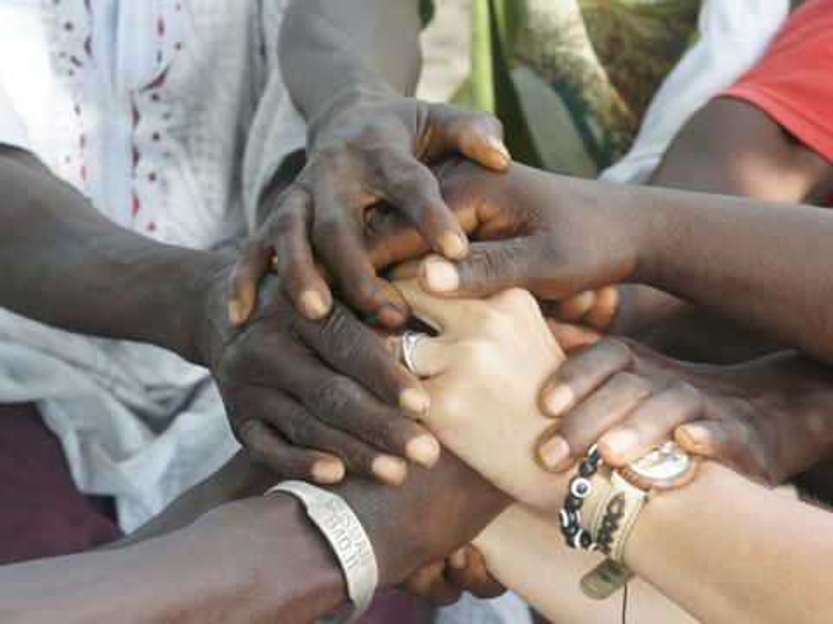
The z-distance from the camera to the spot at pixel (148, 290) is 120.7 centimetres.
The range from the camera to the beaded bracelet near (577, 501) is 101.5 centimetres.
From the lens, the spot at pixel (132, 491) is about 128.5 centimetres away.
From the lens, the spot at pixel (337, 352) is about 106.9 centimetres away.
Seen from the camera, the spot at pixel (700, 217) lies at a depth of 111.3 centimetres.
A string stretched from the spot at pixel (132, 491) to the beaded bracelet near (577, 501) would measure 37.7 centimetres.
